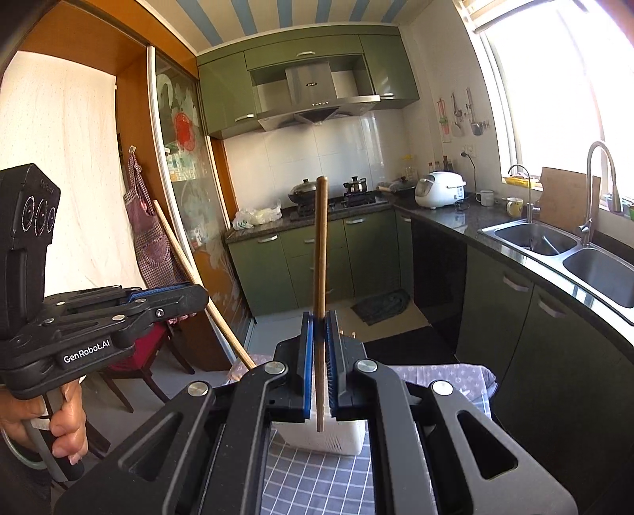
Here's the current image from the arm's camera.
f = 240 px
### whats closer to the camera the spot at (127, 312) or the spot at (261, 345)
In the comparison between the spot at (127, 312) and the spot at (261, 345), the closer to the camera is the spot at (127, 312).

### Check if the spot at (289, 442) is closer to camera than the spot at (193, 84). Write 1 for yes and 0 for no.
1

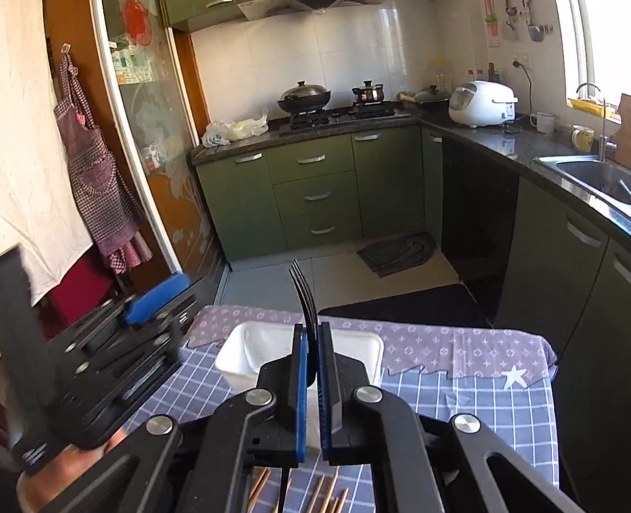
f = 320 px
### whats closer to the camera the spot at (231, 260) or the spot at (404, 414)
In the comparison between the spot at (231, 260) and the spot at (404, 414), the closer to the camera is the spot at (404, 414).

### Check if the spot at (462, 36) is closer to camera than the spot at (189, 458). Write 1 for yes and 0 for no.
0

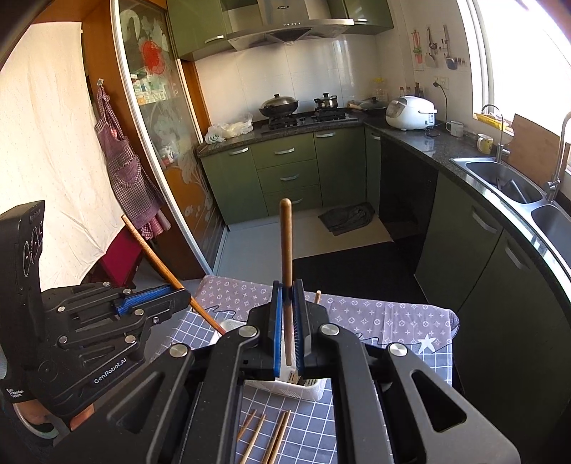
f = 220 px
### whats closer to the camera the spot at (183, 72) or the spot at (244, 421)
In the comparison between the spot at (183, 72) and the spot at (244, 421), the closer to the camera is the spot at (244, 421).

### Check if the spot at (385, 172) is closer to camera than the spot at (230, 137). Write 1 for yes and 0 for no.
1

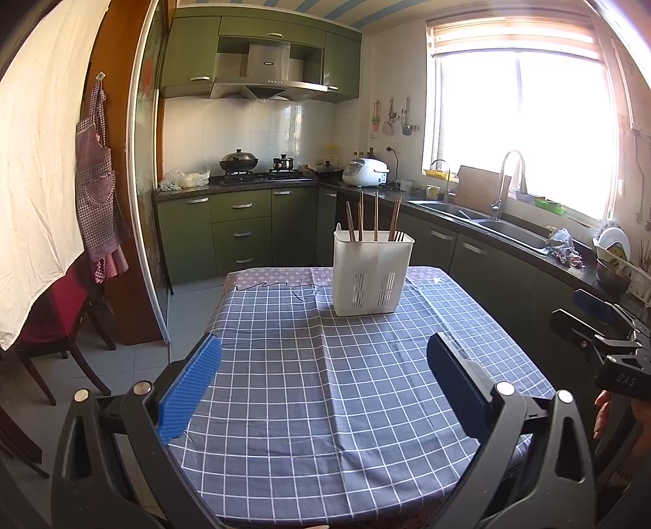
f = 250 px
### whats closer to the camera the spot at (125, 212) or the spot at (293, 248)
In the comparison between the spot at (125, 212) and the spot at (293, 248), the closer to the camera is the spot at (125, 212).

### Check if the spot at (263, 422) is closer to camera than the spot at (182, 232). Write 1 for yes and 0 for no.
1

